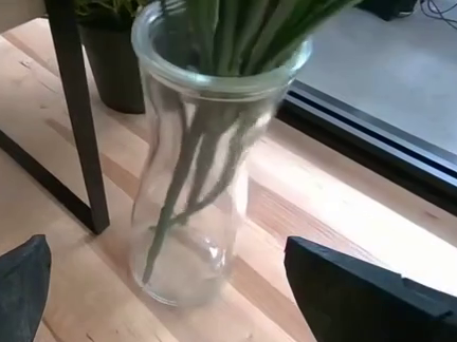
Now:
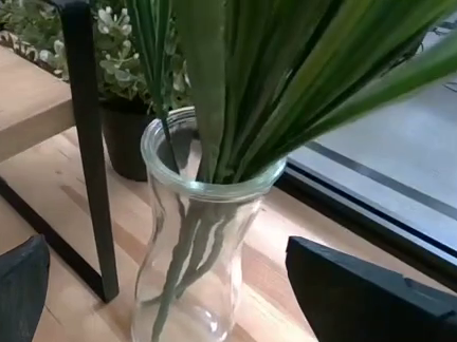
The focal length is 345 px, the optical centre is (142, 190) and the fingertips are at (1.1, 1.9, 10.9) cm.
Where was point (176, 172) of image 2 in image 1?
[176, 65]
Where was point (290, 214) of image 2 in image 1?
[291, 145]
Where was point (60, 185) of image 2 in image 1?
[45, 119]
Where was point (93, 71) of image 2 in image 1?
out of view
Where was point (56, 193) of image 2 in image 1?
[41, 127]
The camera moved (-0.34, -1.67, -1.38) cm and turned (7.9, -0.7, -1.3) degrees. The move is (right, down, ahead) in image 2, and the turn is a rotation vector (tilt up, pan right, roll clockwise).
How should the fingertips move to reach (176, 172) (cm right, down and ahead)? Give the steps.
Same point in image 1: (176, 65)
Lens distortion: small
With the camera's turn undone = (176, 65) rotated by (-7.9, 0.7, 1.3) degrees = (181, 117)
Parallax in y = 117 − 172 = -55 px
Pixels from centre = 117 − 190 = -73 px
Depth = (focal length × move down − pixels from centre × move ahead) / parallax = (345 × (-1.67) − (-73) × (-1.38)) / (-55) = (-576.15 − 100.74) / (-55) = -676.89 / (-55) = 12.3 cm
Right of the camera = (x − centre x) × depth / focal length = (176 − 142) × 12.3 / 345 = 1.2 cm
Down from the camera = (y − centre y) × depth / focal length = (172 − 190) × 12.3 / 345 = -0.6 cm
Offset = (right, down, depth) − fingertips = (1.2, -0.6, 12.3) − (1.1, 1.9, 10.9) = (0.1, -2.5, 1.4) cm
Is that point where the fingertips would close? no
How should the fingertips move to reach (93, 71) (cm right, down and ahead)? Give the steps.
Same point in image 1: out of view, so can't triangulate
Depth ≈ 11.8 cm
Right of the camera = (x − centre x) × depth / focal length = (93 − 142) × 11.8 / 345 = -1.7 cm
Down from the camera = (y − centre y) × depth / focal length = (71 − 190) × 11.8 / 345 = -4.1 cm
Offset = (right, down, depth) − fingertips = (-1.7, -4.1, 11.8) − (1.1, 1.9, 10.9) = (-2.8, -6.0, 0.9) cm
Is that point where the fingertips would close? no
